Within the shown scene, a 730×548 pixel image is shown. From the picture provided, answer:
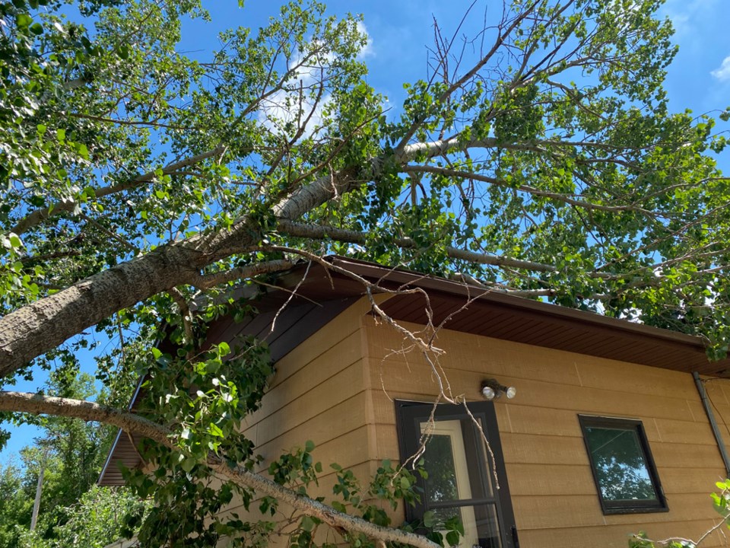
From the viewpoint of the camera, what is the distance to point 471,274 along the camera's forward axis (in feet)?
24.5

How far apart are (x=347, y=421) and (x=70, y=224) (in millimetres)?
5697

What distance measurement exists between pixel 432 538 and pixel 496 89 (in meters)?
6.36

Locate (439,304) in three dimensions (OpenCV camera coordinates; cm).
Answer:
(64, 26, 446)

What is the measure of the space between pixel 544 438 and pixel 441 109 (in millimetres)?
4802

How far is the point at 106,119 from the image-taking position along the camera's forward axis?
6.79 metres

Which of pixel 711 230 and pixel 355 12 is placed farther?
pixel 355 12

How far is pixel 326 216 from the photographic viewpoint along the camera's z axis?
7203mm

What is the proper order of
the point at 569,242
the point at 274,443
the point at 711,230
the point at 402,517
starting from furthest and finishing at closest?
1. the point at 569,242
2. the point at 711,230
3. the point at 274,443
4. the point at 402,517

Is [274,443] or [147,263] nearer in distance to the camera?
[147,263]

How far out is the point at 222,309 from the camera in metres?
5.06

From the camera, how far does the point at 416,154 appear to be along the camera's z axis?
7.66m

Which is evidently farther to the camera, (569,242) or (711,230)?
(569,242)

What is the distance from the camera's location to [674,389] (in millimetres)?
6359

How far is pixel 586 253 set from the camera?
24.3 feet

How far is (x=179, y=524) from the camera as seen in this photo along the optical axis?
430 cm

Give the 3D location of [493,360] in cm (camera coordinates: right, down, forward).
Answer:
(124, 83, 502)

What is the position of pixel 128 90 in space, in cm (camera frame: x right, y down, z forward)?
(-364, -282, 803)

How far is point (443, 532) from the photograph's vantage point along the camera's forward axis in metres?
3.75

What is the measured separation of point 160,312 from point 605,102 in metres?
8.00

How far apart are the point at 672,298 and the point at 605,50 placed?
4925mm

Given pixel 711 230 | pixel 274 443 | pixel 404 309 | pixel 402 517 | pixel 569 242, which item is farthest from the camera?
pixel 569 242

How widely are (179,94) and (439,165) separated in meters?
4.52
